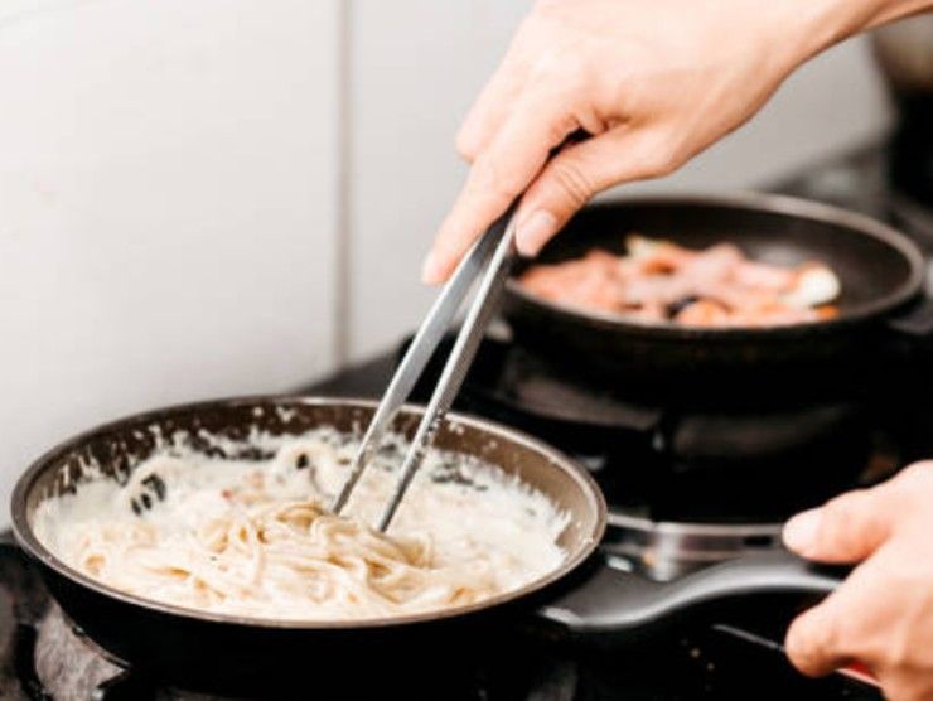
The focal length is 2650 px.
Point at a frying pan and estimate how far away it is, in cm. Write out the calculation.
Location: (397, 637)
Opposite edges: (19, 536), (832, 586)
Size in the image = √((832 − 19)² + (586 − 536)²) = 815 px
Actual size ≈ 34.2 cm
Depth = focal length × actual size / size in the image = 2650 × 34.2 / 815 = 111.2 cm
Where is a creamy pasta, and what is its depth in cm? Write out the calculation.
Location: (299, 538)
Opposite edges: (34, 527), (556, 535)
Size in the image = √((556 − 34)² + (535 − 527)²) = 522 px
Actual size ≈ 24.1 cm
Depth = focal length × actual size / size in the image = 2650 × 24.1 / 522 = 122.3 cm
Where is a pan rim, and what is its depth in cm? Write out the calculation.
Location: (257, 622)
Opposite edges: (10, 511), (605, 526)
Size in the image = √((605 − 10)² + (526 − 511)²) = 595 px
Actual size ≈ 26.1 cm
Depth = focal length × actual size / size in the image = 2650 × 26.1 / 595 = 116.2 cm
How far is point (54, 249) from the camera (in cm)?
132.0
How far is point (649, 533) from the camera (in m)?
1.39
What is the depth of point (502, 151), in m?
1.25
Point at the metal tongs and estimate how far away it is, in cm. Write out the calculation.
Location: (424, 347)
Opposite edges: (338, 513), (515, 203)
Size in the image = √((515 − 338)² + (513 − 203)²) = 357 px
Actual size ≈ 16.6 cm
Depth = focal length × actual size / size in the image = 2650 × 16.6 / 357 = 123.2 cm
